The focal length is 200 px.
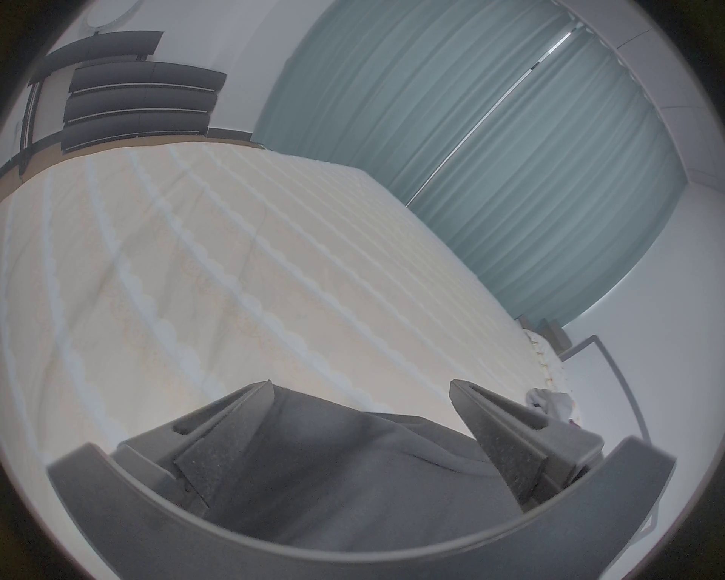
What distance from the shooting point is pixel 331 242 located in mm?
328

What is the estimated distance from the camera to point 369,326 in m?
0.253

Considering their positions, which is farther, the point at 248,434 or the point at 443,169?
the point at 443,169

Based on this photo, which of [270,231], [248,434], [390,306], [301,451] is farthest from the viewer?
[390,306]

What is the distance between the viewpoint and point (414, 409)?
0.206 metres

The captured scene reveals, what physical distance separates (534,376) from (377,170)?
1.547 meters

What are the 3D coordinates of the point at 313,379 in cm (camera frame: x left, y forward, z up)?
(4.4, 16.5, -8.0)

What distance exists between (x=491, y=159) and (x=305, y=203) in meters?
1.315

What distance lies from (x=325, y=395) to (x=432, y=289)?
0.385 m

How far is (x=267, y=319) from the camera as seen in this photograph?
0.572ft

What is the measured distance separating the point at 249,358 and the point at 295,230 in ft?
0.686

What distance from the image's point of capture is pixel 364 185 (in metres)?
0.788

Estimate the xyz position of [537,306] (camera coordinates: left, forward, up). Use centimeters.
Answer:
(-146.6, 128.7, -13.1)

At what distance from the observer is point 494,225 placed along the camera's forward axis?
1.162m

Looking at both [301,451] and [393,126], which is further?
[393,126]

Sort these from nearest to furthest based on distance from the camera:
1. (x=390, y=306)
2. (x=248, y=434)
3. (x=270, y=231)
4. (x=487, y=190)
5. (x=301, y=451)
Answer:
(x=248, y=434), (x=301, y=451), (x=270, y=231), (x=390, y=306), (x=487, y=190)

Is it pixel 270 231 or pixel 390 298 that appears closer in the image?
pixel 270 231

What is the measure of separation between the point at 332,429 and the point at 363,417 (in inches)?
1.26

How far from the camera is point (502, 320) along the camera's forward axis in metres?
0.818

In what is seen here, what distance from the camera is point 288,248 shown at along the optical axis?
0.834 feet

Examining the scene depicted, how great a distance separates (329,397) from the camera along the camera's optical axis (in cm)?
16.2

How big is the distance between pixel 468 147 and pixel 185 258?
4.935 feet

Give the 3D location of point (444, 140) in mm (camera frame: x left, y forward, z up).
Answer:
(-543, 1035, 985)
